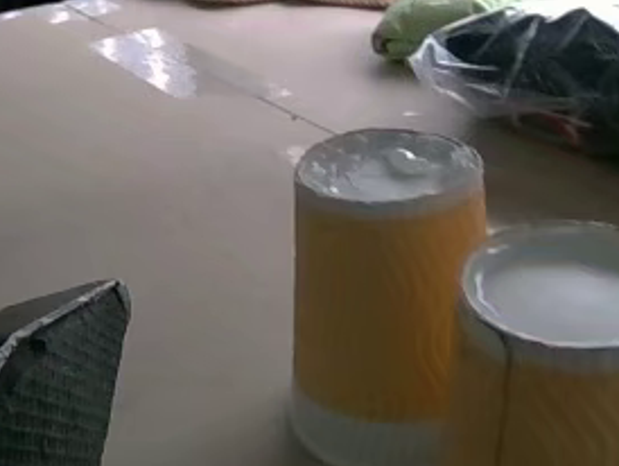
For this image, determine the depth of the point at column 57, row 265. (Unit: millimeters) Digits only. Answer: 399
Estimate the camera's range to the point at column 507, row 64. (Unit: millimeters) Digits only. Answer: 450
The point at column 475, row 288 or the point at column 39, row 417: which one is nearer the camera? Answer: point at column 39, row 417
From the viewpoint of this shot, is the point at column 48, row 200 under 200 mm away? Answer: no
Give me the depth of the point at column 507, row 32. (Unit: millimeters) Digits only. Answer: 454
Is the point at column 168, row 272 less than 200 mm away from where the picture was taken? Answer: no
